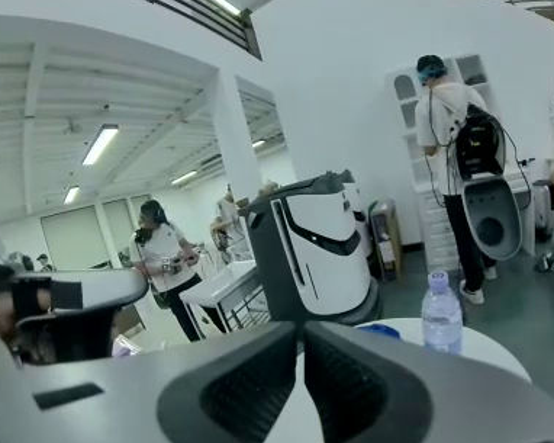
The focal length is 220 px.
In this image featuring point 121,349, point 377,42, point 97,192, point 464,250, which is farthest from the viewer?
point 97,192

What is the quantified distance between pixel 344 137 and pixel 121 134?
10.311ft

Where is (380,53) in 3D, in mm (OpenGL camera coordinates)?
(1042, 1759, -1761)

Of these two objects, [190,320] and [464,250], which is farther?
[190,320]

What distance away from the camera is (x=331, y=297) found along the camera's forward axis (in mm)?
1229

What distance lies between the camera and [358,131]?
211.1 centimetres

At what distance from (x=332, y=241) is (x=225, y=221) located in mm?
1732

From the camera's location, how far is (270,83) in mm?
2510

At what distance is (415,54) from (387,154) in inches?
43.30

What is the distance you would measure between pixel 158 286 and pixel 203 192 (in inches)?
159.33

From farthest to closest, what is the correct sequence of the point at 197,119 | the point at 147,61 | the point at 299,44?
the point at 197,119 → the point at 299,44 → the point at 147,61

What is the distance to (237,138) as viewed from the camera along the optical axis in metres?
1.851

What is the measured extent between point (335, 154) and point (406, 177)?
81.1 centimetres

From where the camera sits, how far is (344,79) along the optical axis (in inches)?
80.20

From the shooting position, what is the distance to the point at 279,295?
1.422m

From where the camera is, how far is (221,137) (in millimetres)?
1919

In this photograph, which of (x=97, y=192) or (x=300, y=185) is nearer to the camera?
(x=300, y=185)

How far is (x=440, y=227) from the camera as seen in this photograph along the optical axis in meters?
1.493

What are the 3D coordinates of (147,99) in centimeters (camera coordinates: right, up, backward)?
(-158.0, 143.0, -223.4)

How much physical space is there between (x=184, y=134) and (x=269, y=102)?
1659 millimetres

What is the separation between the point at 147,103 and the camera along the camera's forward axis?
7.624ft

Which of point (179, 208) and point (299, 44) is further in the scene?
point (179, 208)

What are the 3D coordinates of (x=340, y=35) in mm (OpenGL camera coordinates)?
(661, 2085, -1918)
